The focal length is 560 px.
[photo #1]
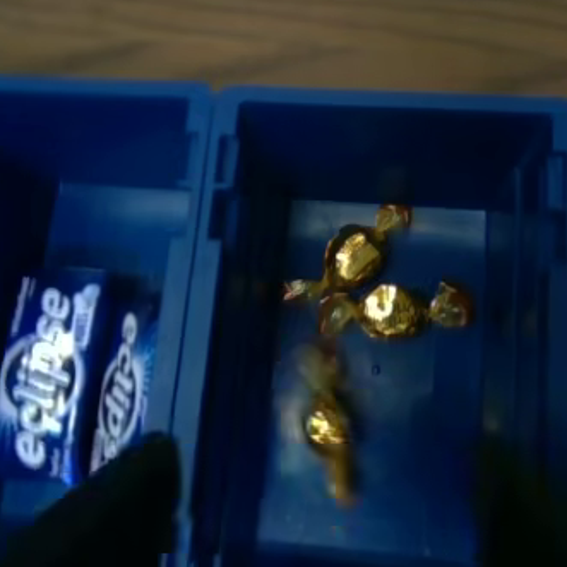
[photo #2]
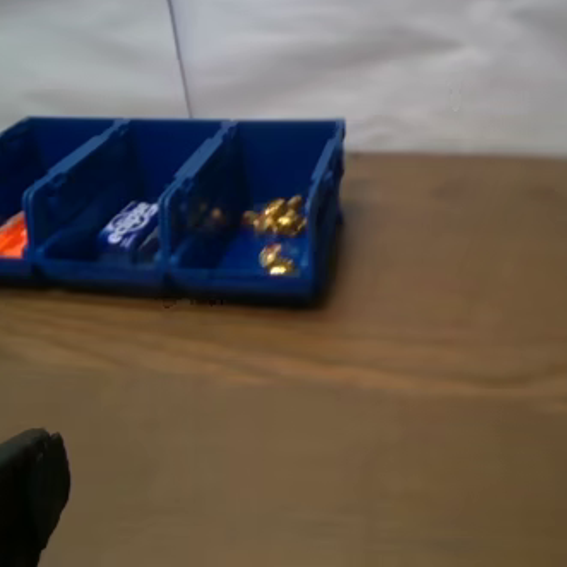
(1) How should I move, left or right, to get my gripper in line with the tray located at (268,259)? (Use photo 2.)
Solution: Left.
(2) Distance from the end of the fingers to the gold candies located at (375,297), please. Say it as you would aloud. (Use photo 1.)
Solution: Five inches.
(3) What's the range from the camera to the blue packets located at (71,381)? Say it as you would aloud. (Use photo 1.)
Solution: Eight inches.
